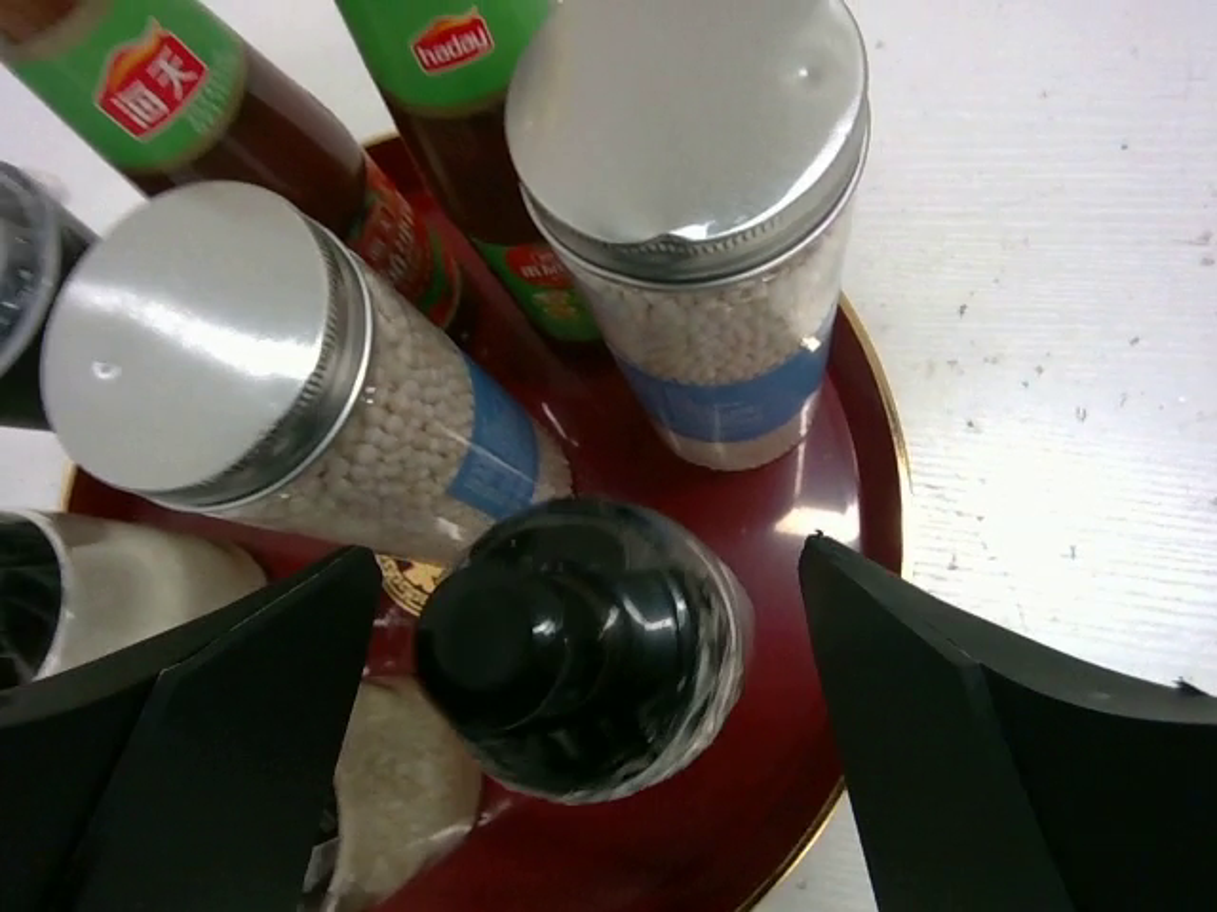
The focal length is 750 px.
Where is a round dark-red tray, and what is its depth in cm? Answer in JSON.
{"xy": [698, 844], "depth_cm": 22.7}
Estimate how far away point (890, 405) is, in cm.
22.3
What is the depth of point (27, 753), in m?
0.061
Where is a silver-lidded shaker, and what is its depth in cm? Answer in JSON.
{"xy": [234, 371], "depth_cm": 12.2}
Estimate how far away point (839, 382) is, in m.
0.245
